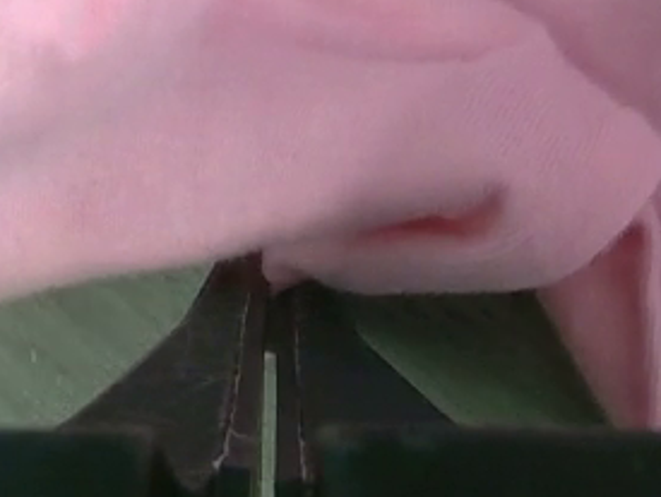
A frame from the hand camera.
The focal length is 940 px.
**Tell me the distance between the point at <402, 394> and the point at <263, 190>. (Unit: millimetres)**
29 millimetres

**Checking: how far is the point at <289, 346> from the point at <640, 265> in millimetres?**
48 millimetres

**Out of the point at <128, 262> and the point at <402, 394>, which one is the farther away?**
the point at <128, 262>

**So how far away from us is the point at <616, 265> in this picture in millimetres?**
123 millimetres

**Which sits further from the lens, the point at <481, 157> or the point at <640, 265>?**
the point at <640, 265>

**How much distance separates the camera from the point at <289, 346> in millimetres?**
106 millimetres

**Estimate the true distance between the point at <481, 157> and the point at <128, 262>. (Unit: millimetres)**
47 millimetres

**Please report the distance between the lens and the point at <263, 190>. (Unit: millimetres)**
106 millimetres

